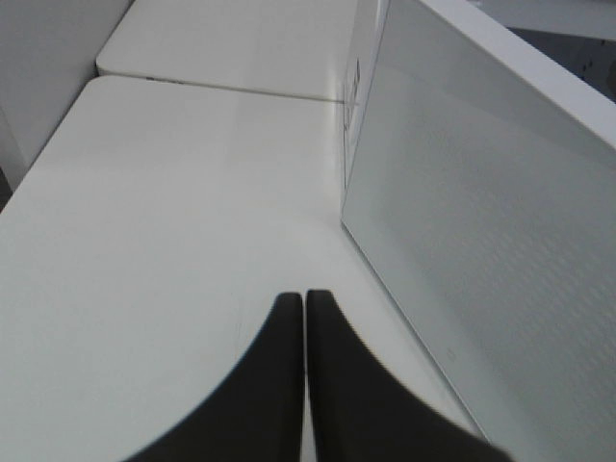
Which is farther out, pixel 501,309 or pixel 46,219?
pixel 46,219
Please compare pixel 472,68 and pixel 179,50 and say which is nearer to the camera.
pixel 472,68
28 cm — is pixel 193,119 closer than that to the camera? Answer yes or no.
No
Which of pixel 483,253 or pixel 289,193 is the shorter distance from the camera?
pixel 483,253
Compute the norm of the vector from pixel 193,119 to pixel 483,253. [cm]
45.9
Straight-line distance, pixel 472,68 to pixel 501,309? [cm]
15.9
